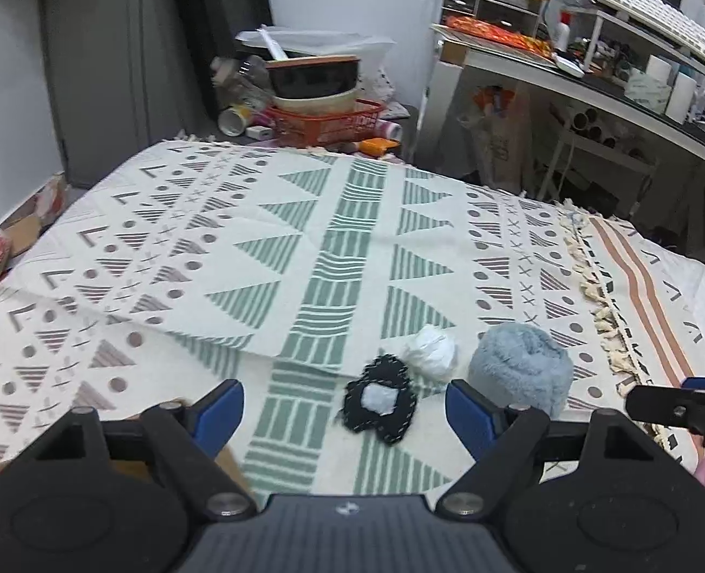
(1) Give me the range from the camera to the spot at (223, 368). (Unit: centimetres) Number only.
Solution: 32.7
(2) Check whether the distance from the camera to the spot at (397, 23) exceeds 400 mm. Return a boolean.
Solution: True
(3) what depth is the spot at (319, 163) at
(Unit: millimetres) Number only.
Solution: 606
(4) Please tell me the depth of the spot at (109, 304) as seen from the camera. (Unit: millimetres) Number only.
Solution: 376
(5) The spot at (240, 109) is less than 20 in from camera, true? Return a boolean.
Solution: False
